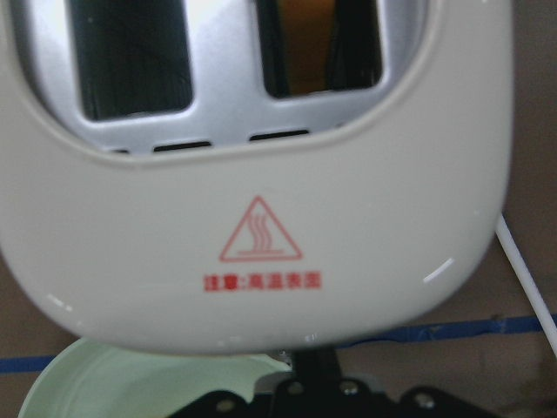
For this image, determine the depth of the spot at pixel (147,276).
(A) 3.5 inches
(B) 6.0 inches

(A)

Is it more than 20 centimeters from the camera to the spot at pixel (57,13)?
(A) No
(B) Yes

(A)

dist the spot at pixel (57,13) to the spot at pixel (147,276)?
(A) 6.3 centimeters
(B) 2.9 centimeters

(A)

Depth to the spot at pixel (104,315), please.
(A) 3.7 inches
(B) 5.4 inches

(A)

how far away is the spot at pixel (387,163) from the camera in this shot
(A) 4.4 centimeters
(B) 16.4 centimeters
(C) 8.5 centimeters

(C)

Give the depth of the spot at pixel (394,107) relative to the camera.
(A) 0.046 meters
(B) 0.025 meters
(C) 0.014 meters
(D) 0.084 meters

(D)

